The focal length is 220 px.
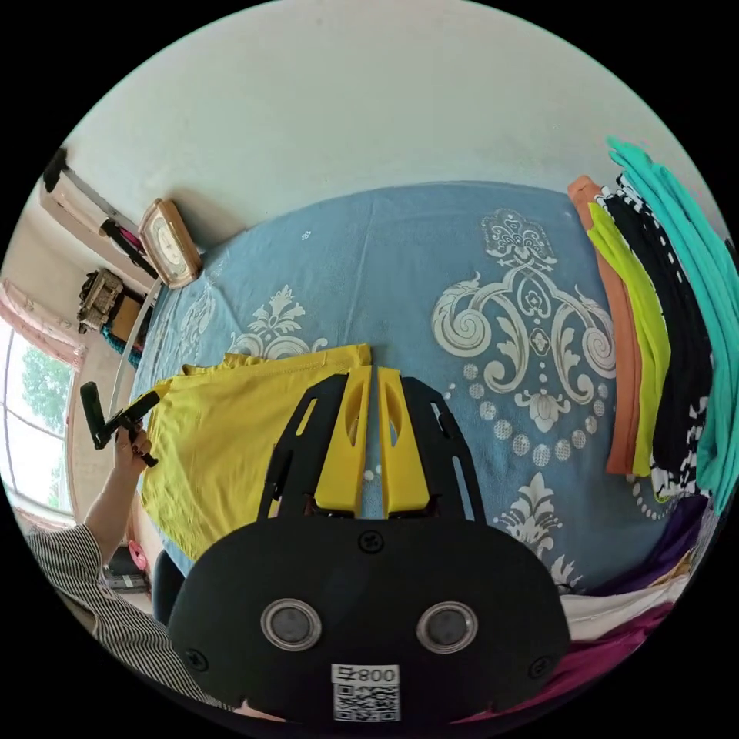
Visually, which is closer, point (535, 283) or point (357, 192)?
point (535, 283)

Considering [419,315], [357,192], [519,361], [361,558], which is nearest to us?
[361,558]

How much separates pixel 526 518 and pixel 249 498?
350 mm

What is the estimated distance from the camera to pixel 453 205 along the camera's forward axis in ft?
0.968

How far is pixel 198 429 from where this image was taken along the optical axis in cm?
33.9

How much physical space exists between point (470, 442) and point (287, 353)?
27.8 cm

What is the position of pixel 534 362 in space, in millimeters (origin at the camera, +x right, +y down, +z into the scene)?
(177, -14, 197)

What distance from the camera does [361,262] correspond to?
1.045 ft

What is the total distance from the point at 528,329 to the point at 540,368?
0.049 m

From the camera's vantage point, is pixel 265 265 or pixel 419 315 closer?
pixel 419 315

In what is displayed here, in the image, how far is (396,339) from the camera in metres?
0.262

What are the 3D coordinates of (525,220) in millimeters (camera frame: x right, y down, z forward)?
(250, -254, 246)

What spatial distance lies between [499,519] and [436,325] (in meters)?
0.225

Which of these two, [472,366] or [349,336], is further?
[349,336]

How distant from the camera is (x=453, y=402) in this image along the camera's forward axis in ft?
0.711

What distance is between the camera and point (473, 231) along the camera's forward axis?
268 millimetres

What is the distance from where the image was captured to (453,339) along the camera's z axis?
0.776 feet

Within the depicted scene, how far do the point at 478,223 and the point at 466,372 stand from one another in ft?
0.825

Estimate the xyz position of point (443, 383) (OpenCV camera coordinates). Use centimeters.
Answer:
(7.6, 0.9, 22.7)

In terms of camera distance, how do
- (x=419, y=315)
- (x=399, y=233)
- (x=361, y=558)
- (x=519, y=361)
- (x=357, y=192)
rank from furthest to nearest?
1. (x=357, y=192)
2. (x=399, y=233)
3. (x=419, y=315)
4. (x=519, y=361)
5. (x=361, y=558)

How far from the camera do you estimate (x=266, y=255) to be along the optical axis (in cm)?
43.8

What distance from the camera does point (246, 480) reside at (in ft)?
0.863

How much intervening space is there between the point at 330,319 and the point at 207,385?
0.991ft
